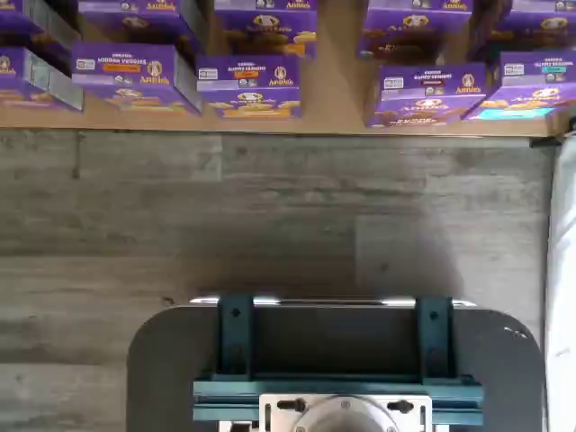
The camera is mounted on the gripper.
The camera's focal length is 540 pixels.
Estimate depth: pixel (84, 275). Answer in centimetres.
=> 99.7 centimeters
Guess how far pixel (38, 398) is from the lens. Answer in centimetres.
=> 100.5 centimeters
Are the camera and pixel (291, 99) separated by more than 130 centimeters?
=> No
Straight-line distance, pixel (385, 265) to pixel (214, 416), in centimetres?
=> 46.9 centimeters
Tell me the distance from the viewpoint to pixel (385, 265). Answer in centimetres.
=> 97.8 centimeters
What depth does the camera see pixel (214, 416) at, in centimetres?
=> 60.9 centimeters
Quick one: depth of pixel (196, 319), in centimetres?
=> 66.0 centimeters
